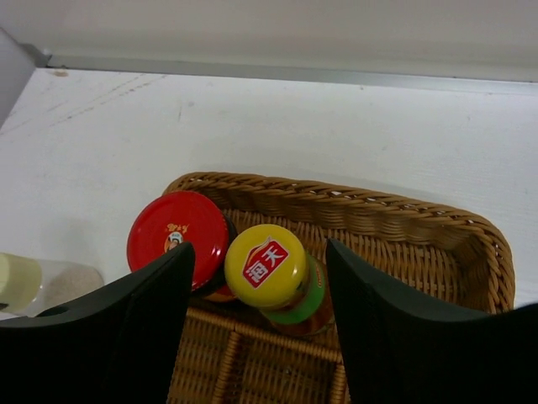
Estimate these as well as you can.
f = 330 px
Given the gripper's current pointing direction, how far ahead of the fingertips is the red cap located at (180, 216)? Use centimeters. 4.7 cm
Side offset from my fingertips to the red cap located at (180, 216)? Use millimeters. Left by 51 mm
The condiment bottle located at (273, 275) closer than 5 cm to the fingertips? Yes
